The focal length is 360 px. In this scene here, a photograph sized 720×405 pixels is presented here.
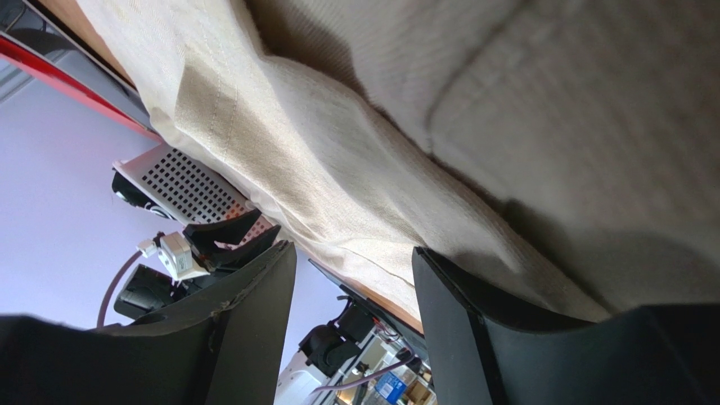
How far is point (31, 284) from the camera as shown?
75.8 cm

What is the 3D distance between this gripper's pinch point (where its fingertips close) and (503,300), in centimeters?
7.5

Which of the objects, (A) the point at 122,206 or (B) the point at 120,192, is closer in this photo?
(B) the point at 120,192

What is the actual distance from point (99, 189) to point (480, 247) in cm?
92.3

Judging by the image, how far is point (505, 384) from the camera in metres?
0.06

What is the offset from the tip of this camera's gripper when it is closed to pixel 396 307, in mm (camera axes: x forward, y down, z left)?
(306, 117, -52)

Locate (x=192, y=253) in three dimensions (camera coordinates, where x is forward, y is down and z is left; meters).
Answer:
(0.525, 0.076, 0.237)

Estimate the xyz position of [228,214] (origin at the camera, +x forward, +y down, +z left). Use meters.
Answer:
(0.675, 0.024, 0.237)

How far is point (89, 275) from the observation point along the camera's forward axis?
2.626ft

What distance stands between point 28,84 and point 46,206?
251 mm

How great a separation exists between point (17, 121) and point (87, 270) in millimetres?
336

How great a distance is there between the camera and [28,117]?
28.91 inches

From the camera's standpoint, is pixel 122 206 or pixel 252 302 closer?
pixel 252 302

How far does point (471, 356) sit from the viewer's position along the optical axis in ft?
0.25

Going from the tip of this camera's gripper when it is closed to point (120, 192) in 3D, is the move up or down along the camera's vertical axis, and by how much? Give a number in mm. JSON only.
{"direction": "up", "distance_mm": 33}

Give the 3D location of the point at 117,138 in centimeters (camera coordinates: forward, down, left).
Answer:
(80.4, -14.0, 53.1)

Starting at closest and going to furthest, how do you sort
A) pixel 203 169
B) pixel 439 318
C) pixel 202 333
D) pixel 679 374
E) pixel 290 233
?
pixel 679 374 → pixel 202 333 → pixel 439 318 → pixel 290 233 → pixel 203 169

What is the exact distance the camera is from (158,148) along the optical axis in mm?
626

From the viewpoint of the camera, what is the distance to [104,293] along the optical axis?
2.670ft

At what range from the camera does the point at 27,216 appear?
748mm

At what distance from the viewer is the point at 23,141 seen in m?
0.73

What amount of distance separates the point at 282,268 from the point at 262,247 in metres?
0.46

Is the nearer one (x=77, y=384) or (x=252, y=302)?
(x=77, y=384)

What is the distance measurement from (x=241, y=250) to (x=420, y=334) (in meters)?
0.29

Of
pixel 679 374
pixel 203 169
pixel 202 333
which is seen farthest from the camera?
pixel 203 169

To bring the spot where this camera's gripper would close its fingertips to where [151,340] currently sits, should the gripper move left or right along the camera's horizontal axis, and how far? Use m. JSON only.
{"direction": "left", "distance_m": 0.026}

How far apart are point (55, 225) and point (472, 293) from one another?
958 millimetres
